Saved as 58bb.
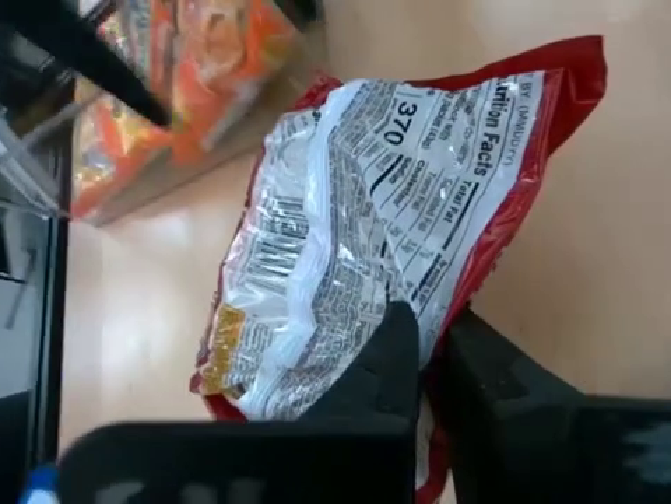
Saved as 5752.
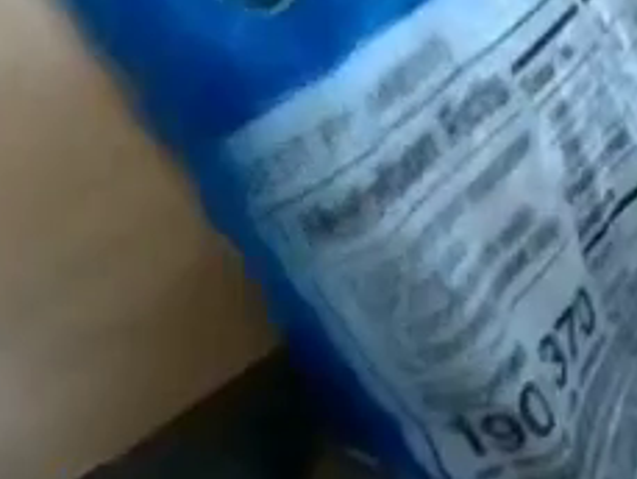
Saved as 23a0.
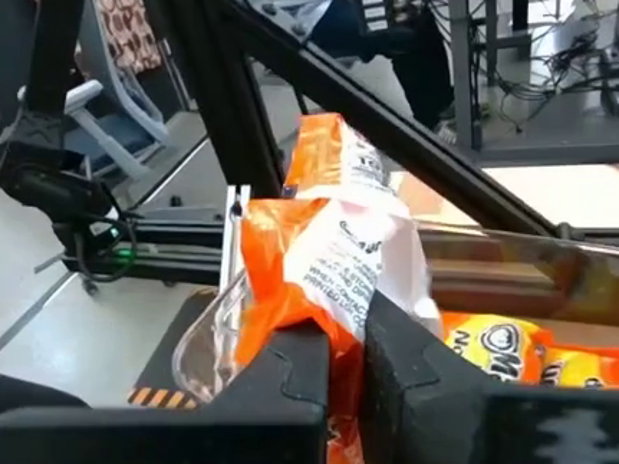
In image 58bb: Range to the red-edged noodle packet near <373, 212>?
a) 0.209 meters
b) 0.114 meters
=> b
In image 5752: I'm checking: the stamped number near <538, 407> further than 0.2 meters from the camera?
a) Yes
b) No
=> b
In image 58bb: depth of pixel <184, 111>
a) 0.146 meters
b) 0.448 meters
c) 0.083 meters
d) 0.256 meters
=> d
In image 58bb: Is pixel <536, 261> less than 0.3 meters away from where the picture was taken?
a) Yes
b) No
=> a
